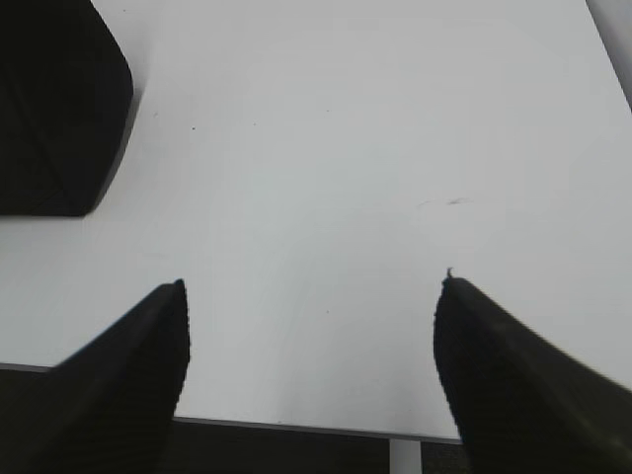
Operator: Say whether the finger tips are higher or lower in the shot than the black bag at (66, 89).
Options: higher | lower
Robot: lower
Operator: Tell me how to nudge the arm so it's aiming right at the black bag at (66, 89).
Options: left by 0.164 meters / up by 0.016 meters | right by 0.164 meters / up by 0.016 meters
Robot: left by 0.164 meters / up by 0.016 meters
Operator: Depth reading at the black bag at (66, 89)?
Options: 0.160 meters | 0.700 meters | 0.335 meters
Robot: 0.335 meters
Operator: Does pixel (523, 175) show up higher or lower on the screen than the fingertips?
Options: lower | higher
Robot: higher
